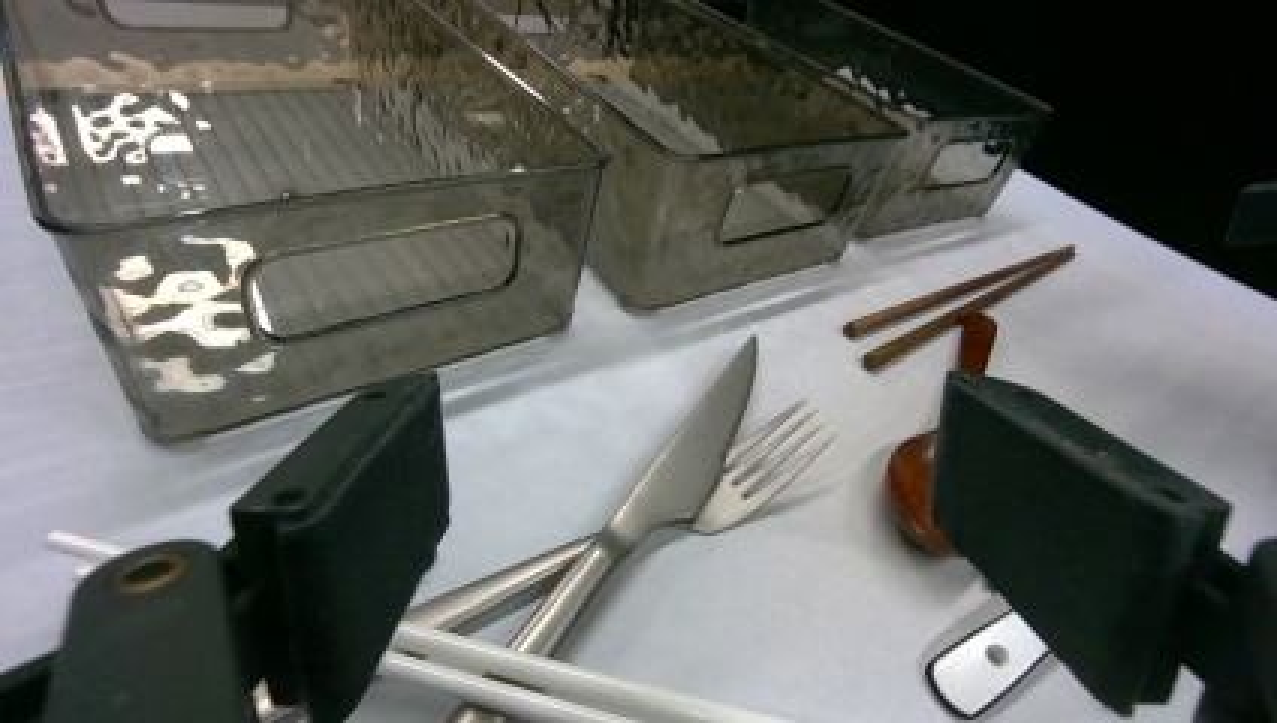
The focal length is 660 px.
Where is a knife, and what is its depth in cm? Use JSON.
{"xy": [667, 498], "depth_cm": 20.7}
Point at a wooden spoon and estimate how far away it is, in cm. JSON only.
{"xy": [917, 450], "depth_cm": 24.2}
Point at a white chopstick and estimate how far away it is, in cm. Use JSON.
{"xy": [582, 697], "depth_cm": 16.6}
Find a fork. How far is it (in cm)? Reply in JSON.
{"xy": [769, 459], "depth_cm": 24.2}
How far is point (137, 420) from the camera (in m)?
0.187
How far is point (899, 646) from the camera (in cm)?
19.7
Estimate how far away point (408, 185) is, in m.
0.183
